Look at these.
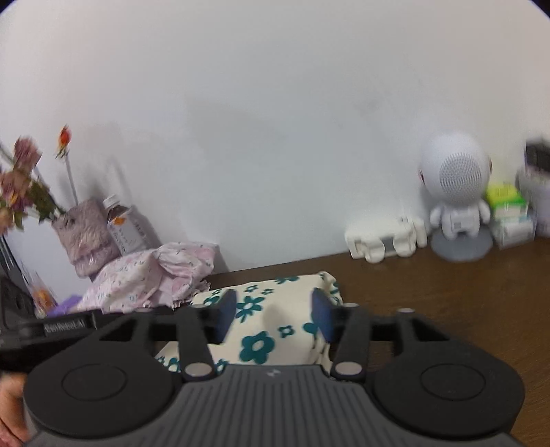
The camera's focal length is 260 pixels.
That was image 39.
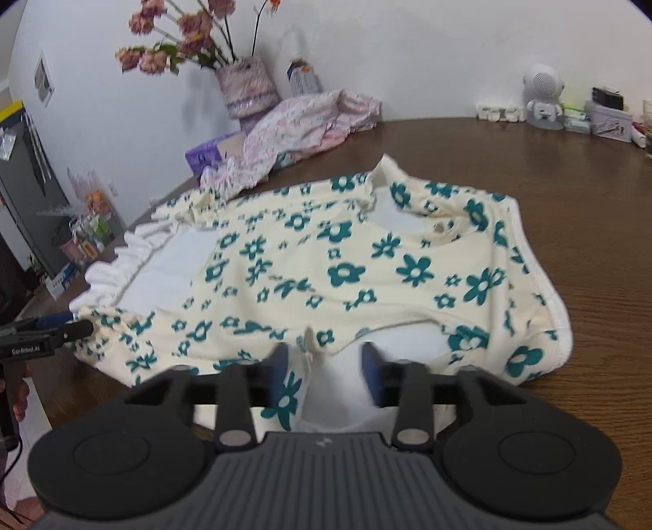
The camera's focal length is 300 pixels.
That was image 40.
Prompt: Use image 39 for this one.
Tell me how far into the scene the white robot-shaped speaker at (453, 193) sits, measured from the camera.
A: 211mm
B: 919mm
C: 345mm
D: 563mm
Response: A

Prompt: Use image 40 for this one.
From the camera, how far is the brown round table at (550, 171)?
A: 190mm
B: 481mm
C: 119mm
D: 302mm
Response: D

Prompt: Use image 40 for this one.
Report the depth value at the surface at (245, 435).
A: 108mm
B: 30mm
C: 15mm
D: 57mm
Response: D

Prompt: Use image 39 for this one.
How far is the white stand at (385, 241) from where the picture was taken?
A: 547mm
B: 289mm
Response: B

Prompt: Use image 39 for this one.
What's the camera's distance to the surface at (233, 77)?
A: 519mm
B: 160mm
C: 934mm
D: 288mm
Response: D

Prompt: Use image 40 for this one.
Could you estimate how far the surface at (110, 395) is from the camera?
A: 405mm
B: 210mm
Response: B

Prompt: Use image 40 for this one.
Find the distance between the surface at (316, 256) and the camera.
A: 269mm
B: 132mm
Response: A

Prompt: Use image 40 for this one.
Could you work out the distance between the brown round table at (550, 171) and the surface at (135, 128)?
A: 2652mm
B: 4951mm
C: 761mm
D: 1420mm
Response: D

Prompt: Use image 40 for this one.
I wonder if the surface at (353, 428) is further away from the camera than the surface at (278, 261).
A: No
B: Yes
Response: A

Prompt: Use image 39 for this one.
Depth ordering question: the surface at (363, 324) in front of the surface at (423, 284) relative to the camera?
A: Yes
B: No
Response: A

